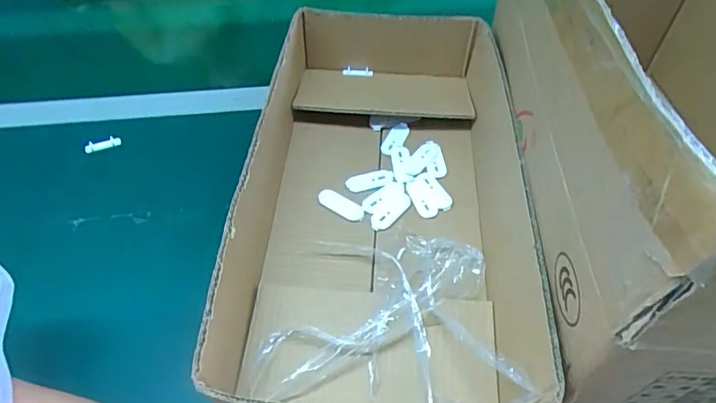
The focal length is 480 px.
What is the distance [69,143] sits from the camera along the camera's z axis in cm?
54.2

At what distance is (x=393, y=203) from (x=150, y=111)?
1.065ft

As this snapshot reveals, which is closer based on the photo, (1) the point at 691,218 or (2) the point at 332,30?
(1) the point at 691,218

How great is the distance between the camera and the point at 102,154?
53.7 centimetres

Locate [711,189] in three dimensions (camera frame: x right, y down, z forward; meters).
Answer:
(0.129, -0.004, 0.176)

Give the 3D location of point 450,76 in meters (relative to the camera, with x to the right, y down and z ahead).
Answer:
(0.118, -0.159, 0.612)

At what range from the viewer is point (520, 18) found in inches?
17.56

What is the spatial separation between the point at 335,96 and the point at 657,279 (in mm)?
487

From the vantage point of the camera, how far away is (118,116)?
582 millimetres

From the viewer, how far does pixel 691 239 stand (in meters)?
0.187

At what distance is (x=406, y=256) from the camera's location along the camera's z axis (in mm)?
448

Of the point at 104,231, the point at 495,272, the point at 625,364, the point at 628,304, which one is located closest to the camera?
the point at 628,304

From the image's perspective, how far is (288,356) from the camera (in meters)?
0.374

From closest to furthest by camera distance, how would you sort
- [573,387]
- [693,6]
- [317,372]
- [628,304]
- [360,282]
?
[628,304], [573,387], [317,372], [360,282], [693,6]

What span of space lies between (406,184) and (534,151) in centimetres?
15.2

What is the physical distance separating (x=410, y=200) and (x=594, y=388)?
0.245m

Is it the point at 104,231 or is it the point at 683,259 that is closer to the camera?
the point at 683,259

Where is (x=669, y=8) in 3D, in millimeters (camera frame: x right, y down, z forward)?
(350, -218, 544)

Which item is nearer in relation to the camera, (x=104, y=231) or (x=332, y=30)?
(x=104, y=231)

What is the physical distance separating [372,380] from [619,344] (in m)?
0.183

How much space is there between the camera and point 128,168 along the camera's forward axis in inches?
20.90

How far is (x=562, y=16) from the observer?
314mm

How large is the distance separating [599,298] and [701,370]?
0.228 ft
